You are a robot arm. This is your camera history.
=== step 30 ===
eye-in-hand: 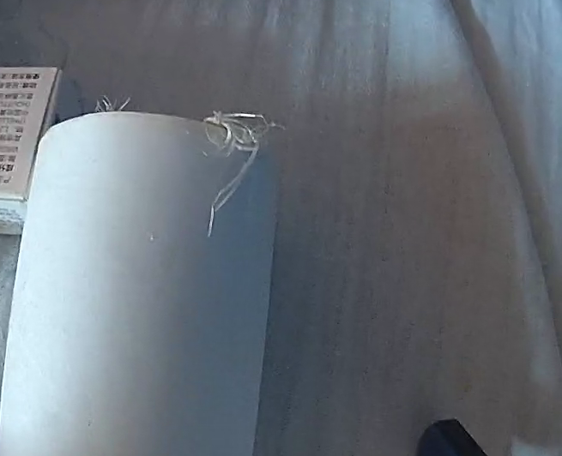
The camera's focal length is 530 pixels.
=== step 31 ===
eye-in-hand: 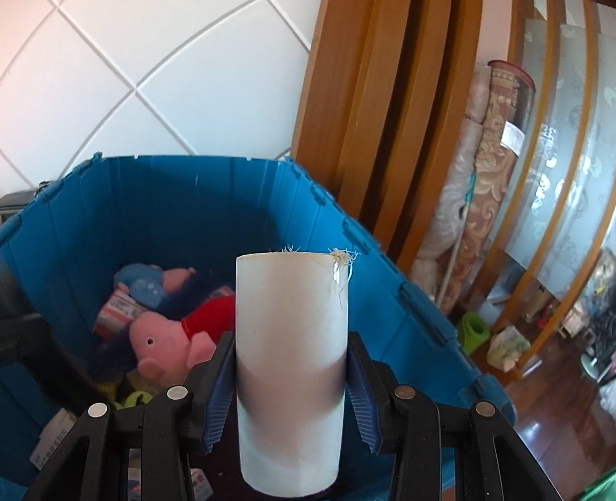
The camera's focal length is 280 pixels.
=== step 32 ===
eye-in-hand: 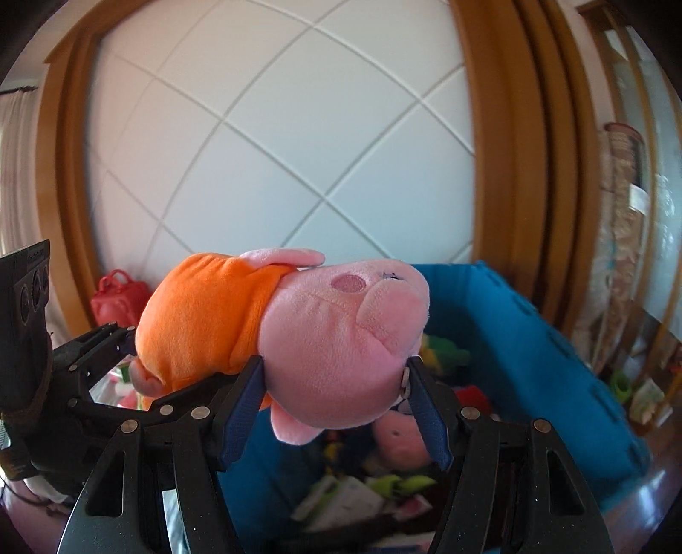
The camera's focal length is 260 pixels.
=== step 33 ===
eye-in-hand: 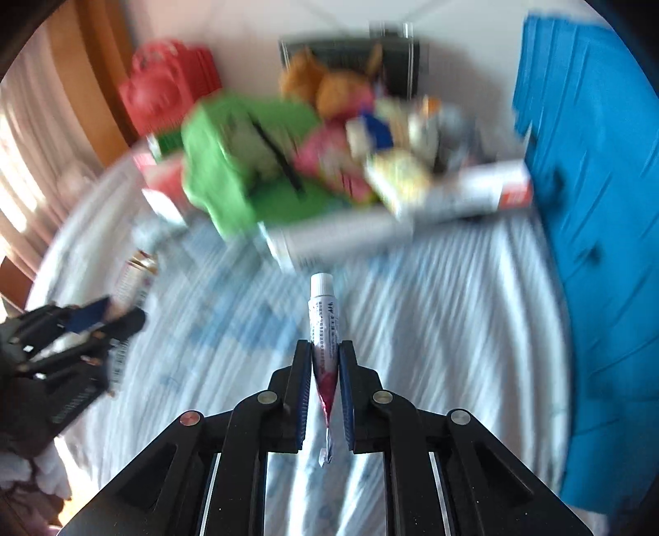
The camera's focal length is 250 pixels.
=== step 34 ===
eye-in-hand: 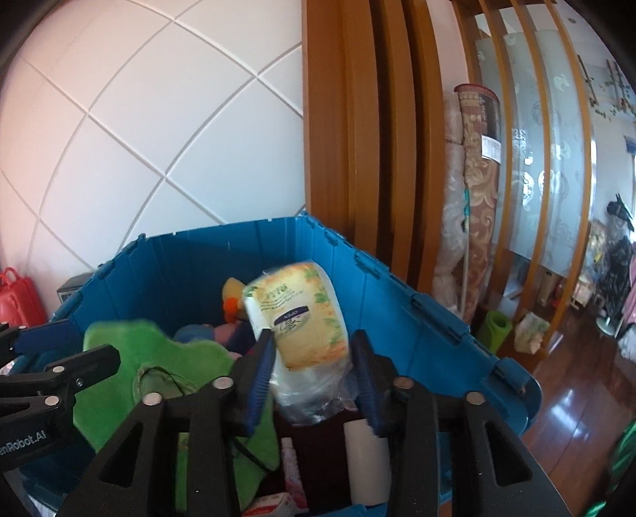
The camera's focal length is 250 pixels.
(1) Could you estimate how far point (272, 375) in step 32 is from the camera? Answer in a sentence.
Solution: The distance from the camera to point (272, 375) in step 32 comes out to 10.9 cm.
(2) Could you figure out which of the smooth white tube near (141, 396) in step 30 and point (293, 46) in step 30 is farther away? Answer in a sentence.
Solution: Between point (293, 46) in step 30 and the smooth white tube near (141, 396) in step 30, the one that lies farther from the camera is point (293, 46) in step 30.
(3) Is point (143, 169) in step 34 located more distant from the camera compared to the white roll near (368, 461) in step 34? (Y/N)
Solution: Y.
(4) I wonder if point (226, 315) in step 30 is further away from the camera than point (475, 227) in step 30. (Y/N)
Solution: N.
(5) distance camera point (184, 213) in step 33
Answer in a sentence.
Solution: Point (184, 213) in step 33 appears at a camera distance of 30.9 cm.
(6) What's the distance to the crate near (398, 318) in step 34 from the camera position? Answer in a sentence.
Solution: The distance from the camera to the crate near (398, 318) in step 34 comes out to 21.7 cm.
